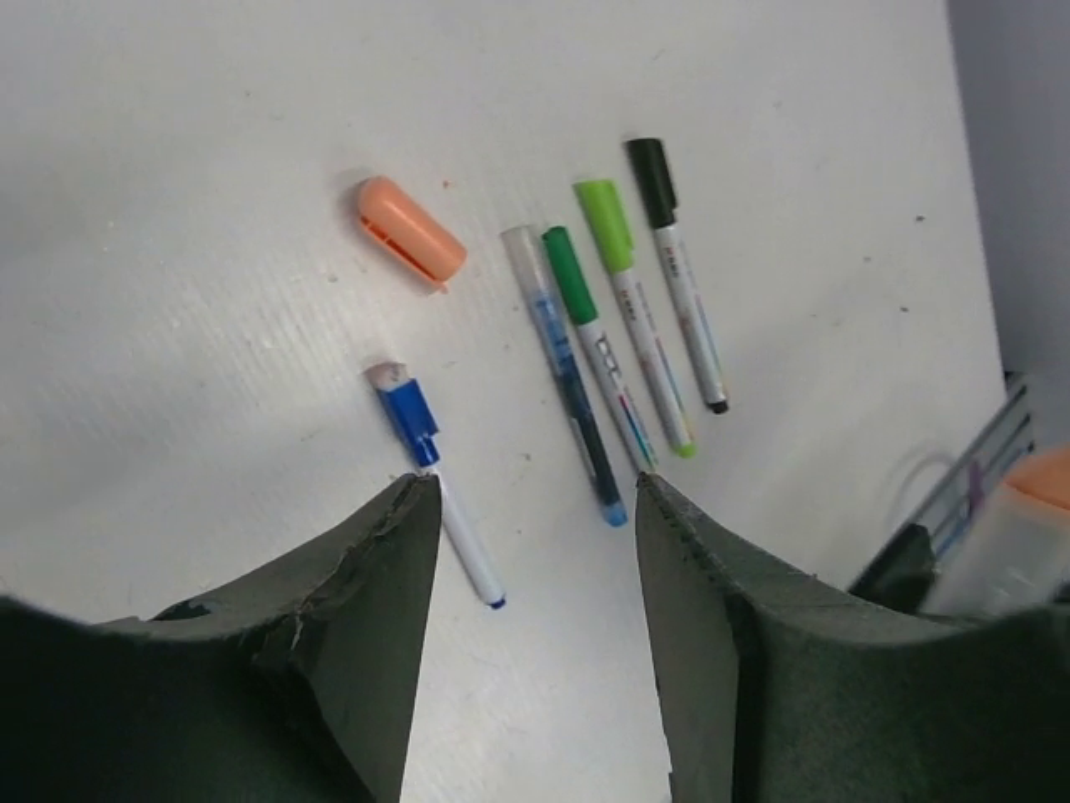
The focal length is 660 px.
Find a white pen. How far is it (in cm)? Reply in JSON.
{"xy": [644, 151], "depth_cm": 29.4}
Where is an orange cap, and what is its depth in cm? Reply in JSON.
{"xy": [395, 221], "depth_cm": 22.2}
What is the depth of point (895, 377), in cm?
44.3
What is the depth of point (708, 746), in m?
0.08
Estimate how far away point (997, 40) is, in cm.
46.5
